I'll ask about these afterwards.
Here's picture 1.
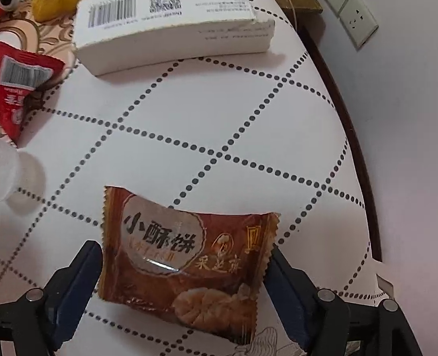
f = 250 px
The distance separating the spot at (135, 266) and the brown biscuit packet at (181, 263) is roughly 2.3 centimeters.
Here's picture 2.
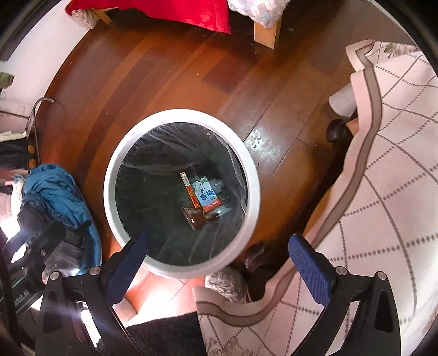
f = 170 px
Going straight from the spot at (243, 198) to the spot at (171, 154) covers 19.8 centimeters.
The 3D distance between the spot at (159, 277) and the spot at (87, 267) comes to 27.5 centimeters.
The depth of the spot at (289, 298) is 14.9 centimeters.
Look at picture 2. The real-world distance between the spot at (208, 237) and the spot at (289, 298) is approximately 21.0 centimeters.
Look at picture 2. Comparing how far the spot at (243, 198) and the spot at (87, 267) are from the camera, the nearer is the spot at (243, 198).
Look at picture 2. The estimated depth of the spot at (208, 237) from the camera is 33.2 centimeters.
